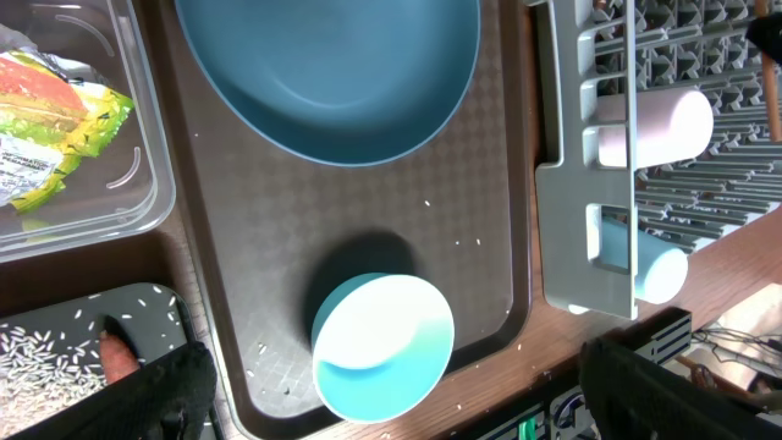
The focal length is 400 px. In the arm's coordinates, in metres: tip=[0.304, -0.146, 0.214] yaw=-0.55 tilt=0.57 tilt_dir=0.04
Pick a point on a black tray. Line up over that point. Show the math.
Black tray: pixel (302, 224)
Going straight down, the gripper lands at: (248, 225)
Offset right in the picture: about 0.040 m
Offset up in the picture: about -0.002 m
Picture right, in the arm's axes = (cos(yaw), sin(yaw)) = (cos(-0.55), sin(-0.55)) = (0.853, -0.523)
Picture up, in the arm's axes = (-sin(yaw), cos(yaw)) = (0.523, 0.853)
Move = offset right * picture right + offset up * picture up = 0.040 * (0.853, -0.523) + (-0.002) * (0.523, 0.853) = (0.033, -0.023) m
Target = tip + move = (0.304, -0.146) + (0.033, -0.023) = (0.337, -0.169) m
Distance to move = sqrt(0.033^2 + (-0.023)^2) = 0.040 m
Already lined up (within 0.02 m)? 0.040 >= 0.02, so no
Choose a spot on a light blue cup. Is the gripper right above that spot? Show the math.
Light blue cup: pixel (373, 392)
Going straight down, the gripper lands at: (248, 225)
Offset right in the picture: about 0.089 m
Offset up in the picture: about -0.145 m
Picture right, in the arm's axes = (cos(yaw), sin(yaw)) = (cos(-0.55), sin(-0.55)) = (0.853, -0.523)
Picture up, in the arm's axes = (-sin(yaw), cos(yaw)) = (0.523, 0.853)
Move = offset right * picture right + offset up * picture up = 0.089 * (0.853, -0.523) + (-0.145) * (0.523, 0.853) = (0.000, -0.170) m
Target = tip + move = (0.304, -0.146) + (0.000, -0.170) = (0.304, -0.316) m
Distance to move = sqrt(0.000^2 + (-0.170)^2) = 0.170 m
Lined up (within 0.02 m)? 0.170 >= 0.02, so no
